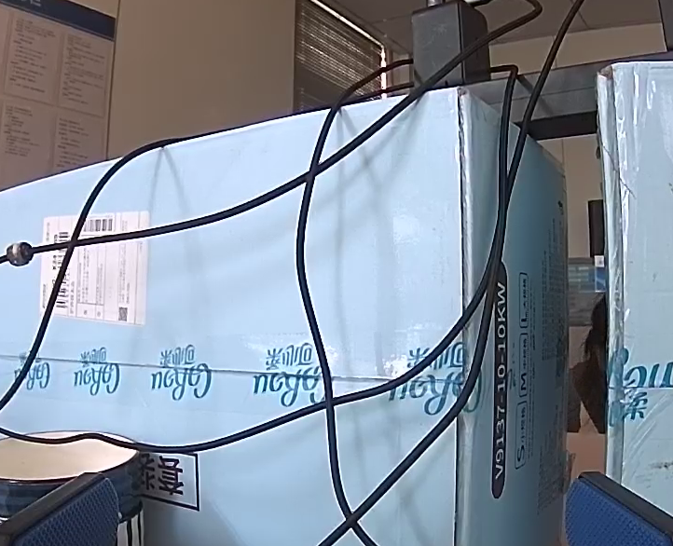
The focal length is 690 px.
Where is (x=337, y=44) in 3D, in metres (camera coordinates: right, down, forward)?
(0.007, -1.272, 3.735)

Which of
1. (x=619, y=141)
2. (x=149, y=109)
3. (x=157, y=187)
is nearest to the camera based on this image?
(x=619, y=141)

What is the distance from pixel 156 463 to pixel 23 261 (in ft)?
0.49

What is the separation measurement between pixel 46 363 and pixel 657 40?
3.93 meters

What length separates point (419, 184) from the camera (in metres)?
0.32

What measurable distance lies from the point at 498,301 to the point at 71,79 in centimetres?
224.3

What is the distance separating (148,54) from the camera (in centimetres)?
253.1

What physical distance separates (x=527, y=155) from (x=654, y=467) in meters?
0.17

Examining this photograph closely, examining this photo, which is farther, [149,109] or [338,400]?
[149,109]

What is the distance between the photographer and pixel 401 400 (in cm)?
31.8

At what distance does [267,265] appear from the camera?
369 millimetres

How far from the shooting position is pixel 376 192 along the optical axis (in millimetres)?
332

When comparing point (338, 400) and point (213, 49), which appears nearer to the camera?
point (338, 400)

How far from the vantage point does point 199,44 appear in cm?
277.9

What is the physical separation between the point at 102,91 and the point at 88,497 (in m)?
2.46

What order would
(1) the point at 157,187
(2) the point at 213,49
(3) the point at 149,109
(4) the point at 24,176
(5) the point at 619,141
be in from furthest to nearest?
(2) the point at 213,49, (3) the point at 149,109, (4) the point at 24,176, (1) the point at 157,187, (5) the point at 619,141

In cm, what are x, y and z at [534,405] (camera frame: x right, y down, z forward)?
(10.7, 7.1, 36.3)

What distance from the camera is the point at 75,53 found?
7.327 ft

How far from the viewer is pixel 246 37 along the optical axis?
9.986 feet

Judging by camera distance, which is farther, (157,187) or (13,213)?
(13,213)

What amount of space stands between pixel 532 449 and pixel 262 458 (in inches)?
5.81

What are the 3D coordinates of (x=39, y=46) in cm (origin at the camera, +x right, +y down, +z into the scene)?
(-98.8, -76.9, 210.0)

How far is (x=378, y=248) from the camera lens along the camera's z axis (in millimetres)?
329
